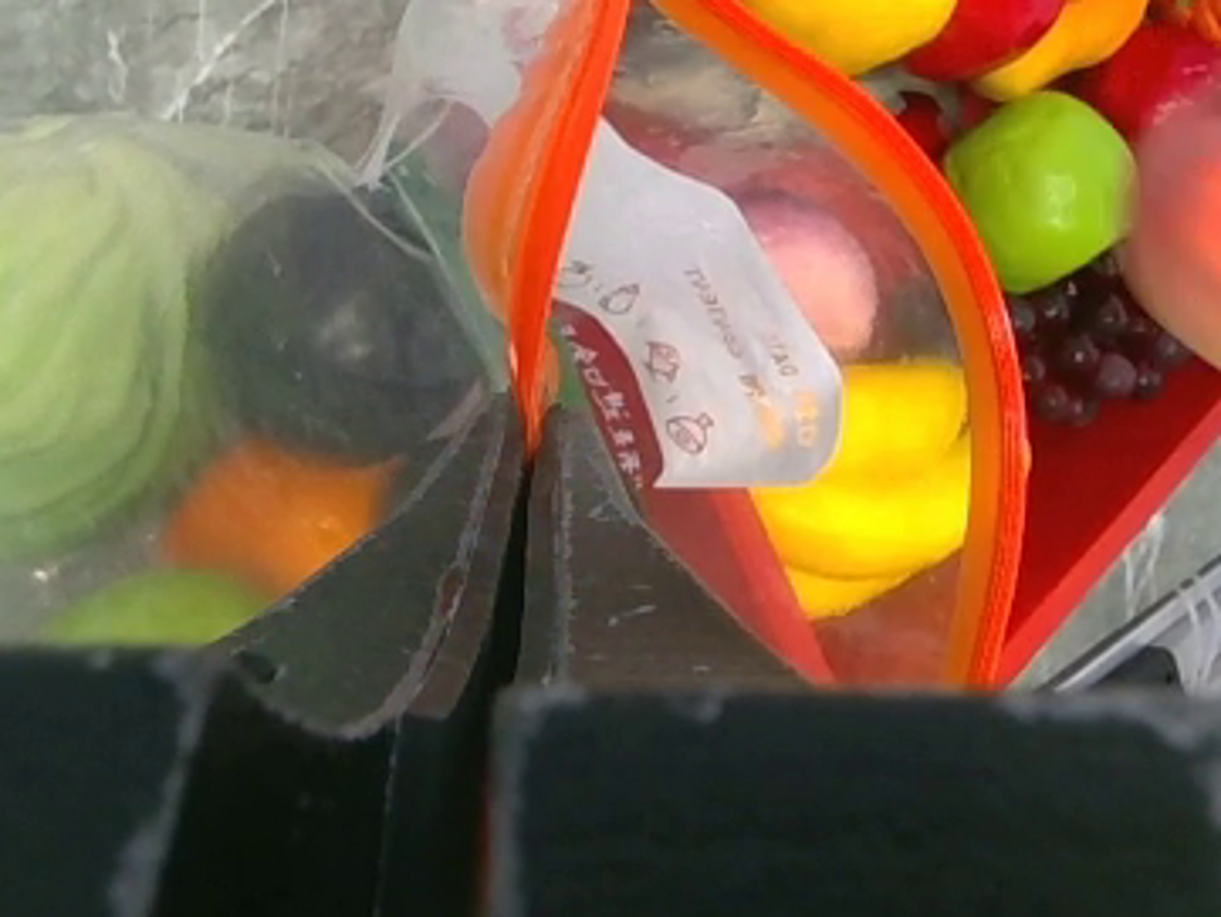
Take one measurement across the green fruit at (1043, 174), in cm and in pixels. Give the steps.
Actual size ~ 6.9 cm
Endpoints: (1008, 105), (1087, 262)
Size in pixels = sqrt((1087 - 1008)**2 + (262 - 105)**2) = 176 px
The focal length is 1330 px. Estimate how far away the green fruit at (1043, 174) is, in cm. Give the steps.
Distance = focal length * actual size / size in pixels = 1330 * 6.9 / 176 = 52.1 cm
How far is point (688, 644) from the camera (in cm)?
8.1
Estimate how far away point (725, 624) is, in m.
0.085
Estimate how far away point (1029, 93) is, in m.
0.537
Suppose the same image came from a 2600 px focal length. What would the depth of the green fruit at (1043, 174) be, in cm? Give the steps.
Distance = focal length * actual size / size in pixels = 2600 * 6.9 / 176 = 101.9 cm
